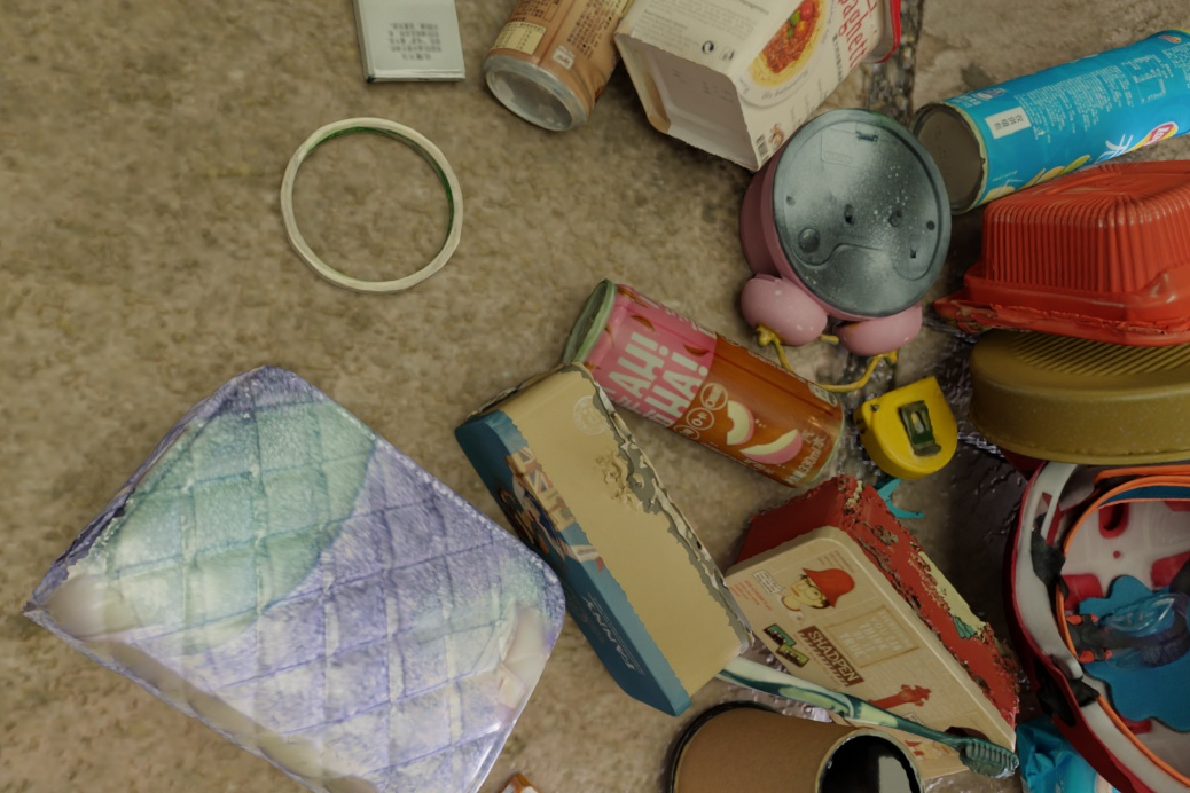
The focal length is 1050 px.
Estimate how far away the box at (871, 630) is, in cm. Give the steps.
Opposite edges: (796, 496), (1009, 749)
Actual size ≈ 18.2 cm
Size in the image = √((1009 − 796)² + (749 − 496)²) = 331 px
Distance from the camera = focal length × actual size / size in the image = 1050 × 18.2 / 331 = 57.7 cm
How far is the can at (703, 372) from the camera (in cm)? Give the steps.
Opposite edges: (575, 322), (830, 456)
Actual size ≈ 15.2 cm
Size in the image = √((830 − 575)² + (456 − 322)²) = 288 px
Distance from the camera = focal length × actual size / size in the image = 1050 × 15.2 / 288 = 55.4 cm
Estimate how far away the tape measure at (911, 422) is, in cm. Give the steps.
Opposite edges: (864, 449), (953, 414)
Actual size ≈ 5.7 cm
Size in the image = √((953 − 864)² + (449 − 414)²) = 96 px
Distance from the camera = focal length × actual size / size in the image = 1050 × 5.7 / 96 = 62.3 cm
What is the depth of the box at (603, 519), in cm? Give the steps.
Opposite edges: (511, 389), (706, 682)
Actual size ≈ 17.3 cm
Size in the image = √((706 − 511)² + (682 − 389)²) = 352 px
Distance from the camera = focal length × actual size / size in the image = 1050 × 17.3 / 352 = 51.6 cm
